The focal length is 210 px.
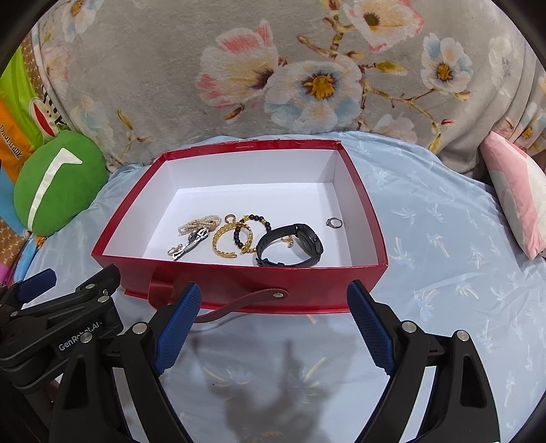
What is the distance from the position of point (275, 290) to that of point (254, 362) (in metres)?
0.086

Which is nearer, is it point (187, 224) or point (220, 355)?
point (220, 355)

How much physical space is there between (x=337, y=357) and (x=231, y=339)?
0.117m

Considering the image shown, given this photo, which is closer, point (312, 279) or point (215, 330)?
point (312, 279)

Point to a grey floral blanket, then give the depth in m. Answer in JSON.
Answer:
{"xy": [273, 68], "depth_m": 0.332}

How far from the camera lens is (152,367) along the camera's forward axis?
5.1 cm

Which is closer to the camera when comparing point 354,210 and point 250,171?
point 354,210

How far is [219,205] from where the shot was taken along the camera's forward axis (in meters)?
0.363

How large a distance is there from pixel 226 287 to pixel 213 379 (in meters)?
0.105

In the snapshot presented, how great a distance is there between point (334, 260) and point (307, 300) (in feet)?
0.278

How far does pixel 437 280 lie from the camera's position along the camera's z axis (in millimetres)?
232

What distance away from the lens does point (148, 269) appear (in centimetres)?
18.5

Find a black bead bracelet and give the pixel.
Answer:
[237, 234]

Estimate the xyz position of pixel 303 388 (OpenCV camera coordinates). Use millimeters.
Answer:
(29, 159, 165)

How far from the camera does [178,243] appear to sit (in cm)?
30.8

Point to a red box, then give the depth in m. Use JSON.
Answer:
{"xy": [238, 283], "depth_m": 0.188}

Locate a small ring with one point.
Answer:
(334,222)

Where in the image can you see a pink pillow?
(519, 194)

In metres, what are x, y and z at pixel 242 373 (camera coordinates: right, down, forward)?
(-0.033, 0.150, 0.180)

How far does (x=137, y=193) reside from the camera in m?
0.283

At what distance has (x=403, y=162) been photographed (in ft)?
1.264

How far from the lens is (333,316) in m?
0.221

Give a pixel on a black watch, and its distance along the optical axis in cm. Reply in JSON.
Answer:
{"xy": [290, 249], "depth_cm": 28.9}
